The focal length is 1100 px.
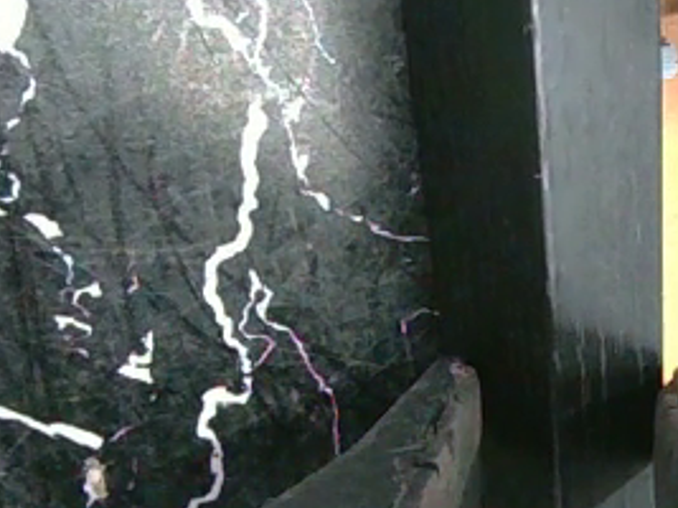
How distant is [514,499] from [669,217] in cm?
4.5

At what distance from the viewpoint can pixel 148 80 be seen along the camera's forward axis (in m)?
0.12

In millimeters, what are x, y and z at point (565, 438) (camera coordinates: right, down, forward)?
(28, 23, 136)

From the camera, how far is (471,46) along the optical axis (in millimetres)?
122

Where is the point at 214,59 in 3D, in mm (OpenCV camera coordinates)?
(-13, -21, 123)

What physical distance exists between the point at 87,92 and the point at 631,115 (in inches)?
2.30

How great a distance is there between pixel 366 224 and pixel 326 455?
0.03 metres

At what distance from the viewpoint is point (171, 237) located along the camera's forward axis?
0.13 metres

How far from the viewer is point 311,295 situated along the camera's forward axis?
140 millimetres

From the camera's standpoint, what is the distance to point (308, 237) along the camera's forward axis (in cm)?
13.6

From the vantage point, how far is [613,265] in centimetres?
13.0

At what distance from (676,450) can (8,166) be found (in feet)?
0.24

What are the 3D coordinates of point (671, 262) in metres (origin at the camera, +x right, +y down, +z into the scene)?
(0.048, 0.001, 0.153)

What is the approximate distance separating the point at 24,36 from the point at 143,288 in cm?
3.0

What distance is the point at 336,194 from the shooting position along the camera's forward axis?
0.446 feet

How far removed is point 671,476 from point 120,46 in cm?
7.1

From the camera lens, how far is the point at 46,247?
12.2 centimetres

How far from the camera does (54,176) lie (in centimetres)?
12.0
